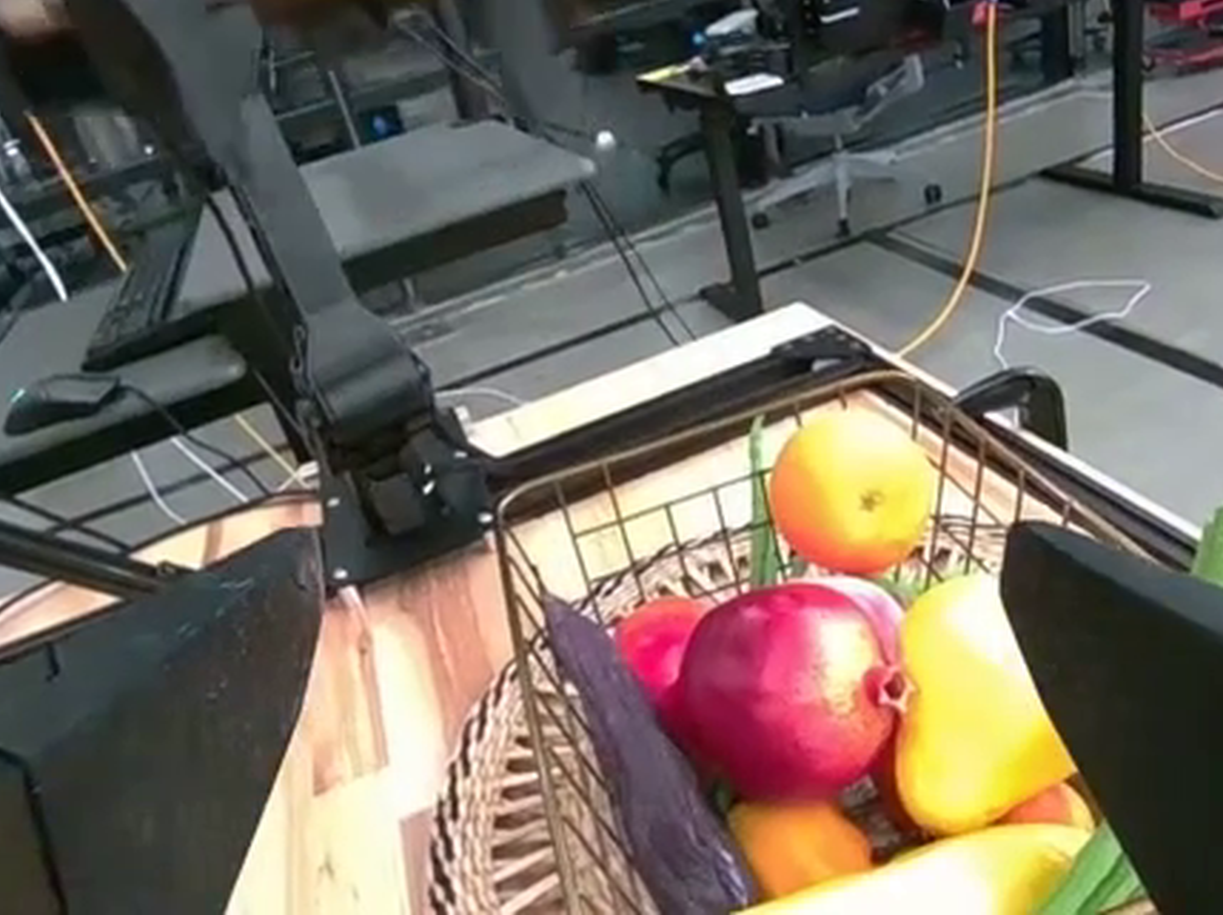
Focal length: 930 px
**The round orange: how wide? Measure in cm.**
7.6 cm

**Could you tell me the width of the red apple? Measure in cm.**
8.5 cm

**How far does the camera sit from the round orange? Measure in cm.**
41.6 cm

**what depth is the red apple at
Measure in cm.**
32.4 cm

